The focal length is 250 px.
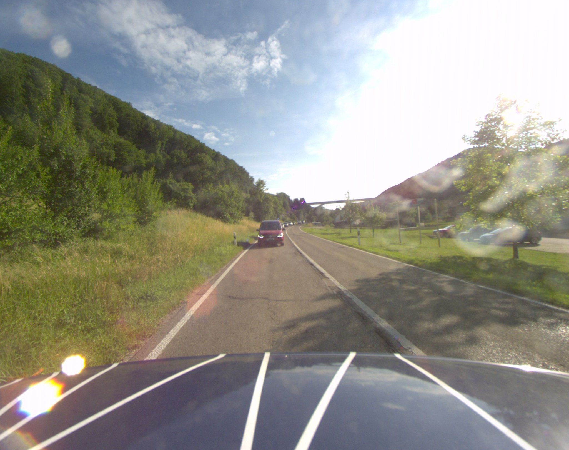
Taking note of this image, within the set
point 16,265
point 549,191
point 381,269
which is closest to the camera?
point 16,265

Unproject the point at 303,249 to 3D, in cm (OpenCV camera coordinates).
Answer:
(102, 147, 1511)

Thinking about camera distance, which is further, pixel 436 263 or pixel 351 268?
pixel 436 263

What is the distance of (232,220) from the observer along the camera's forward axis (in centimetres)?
3622

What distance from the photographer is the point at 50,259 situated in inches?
274

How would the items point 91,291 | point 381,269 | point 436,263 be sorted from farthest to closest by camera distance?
point 436,263 → point 381,269 → point 91,291

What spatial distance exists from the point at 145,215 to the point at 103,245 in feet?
18.7

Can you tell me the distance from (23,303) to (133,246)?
7.25 metres

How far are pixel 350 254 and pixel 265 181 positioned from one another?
6843 cm

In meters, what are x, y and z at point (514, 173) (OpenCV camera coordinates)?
(10.49, -2.36, 12.41)

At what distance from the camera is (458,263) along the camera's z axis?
1108cm

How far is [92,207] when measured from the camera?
8913mm

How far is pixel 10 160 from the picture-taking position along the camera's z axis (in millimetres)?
6082

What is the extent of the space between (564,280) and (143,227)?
17.6 m

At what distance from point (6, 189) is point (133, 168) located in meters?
81.8

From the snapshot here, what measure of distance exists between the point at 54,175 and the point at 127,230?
351 centimetres

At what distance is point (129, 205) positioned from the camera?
1256 centimetres

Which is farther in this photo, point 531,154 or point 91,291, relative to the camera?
point 531,154

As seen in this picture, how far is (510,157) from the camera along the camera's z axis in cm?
1154

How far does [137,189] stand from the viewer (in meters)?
13.8

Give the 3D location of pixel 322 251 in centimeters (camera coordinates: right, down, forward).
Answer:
(195, 146, 1379)

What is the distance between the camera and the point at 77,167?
8418mm

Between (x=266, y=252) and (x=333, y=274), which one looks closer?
(x=333, y=274)
